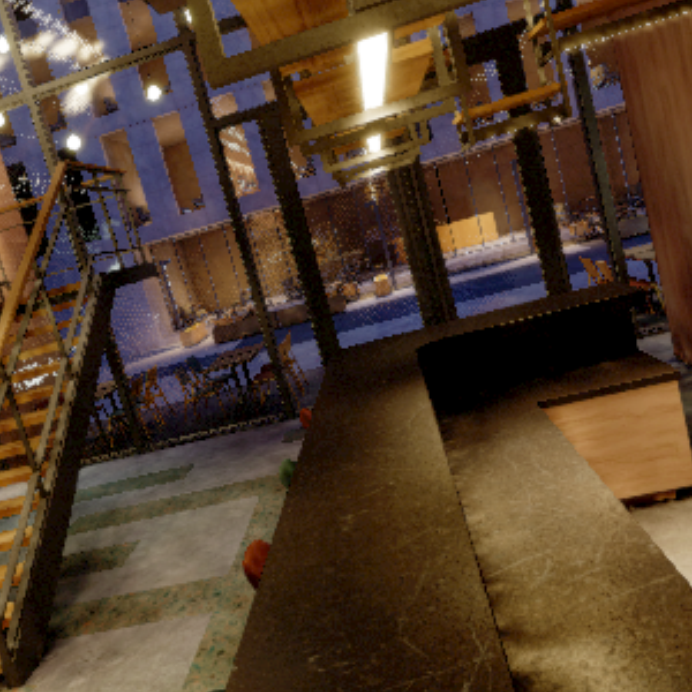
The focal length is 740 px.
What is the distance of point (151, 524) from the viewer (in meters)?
6.45

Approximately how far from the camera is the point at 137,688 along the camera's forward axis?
3905 millimetres

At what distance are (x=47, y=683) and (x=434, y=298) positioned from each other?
5919mm

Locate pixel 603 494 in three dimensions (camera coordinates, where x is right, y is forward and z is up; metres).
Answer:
(1.01, 3.14, -0.61)

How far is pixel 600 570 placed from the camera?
257cm

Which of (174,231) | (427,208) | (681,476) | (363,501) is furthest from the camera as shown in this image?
(174,231)

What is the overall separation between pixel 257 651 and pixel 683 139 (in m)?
5.73

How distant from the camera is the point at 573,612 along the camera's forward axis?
7.77 feet

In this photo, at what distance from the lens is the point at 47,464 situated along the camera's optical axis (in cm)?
537

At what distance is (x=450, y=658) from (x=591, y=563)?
1.21 metres

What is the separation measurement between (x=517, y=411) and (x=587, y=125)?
4983 mm

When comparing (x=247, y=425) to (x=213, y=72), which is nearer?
(x=213, y=72)

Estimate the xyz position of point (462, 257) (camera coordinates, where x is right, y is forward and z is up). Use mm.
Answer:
(3908, 26796, 3096)

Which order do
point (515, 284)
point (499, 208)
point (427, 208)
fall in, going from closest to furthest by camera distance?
point (427, 208) < point (515, 284) < point (499, 208)

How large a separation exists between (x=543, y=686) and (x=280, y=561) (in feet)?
2.59

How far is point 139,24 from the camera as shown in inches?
1075

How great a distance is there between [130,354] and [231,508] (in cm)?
2123

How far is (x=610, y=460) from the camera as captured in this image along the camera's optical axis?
15.2 ft

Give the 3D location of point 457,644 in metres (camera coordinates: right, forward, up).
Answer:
(0.23, 1.63, -0.65)

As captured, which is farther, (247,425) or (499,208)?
(499,208)

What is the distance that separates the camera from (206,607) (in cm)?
466

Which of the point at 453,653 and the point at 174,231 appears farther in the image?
the point at 174,231

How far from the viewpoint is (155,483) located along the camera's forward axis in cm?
771
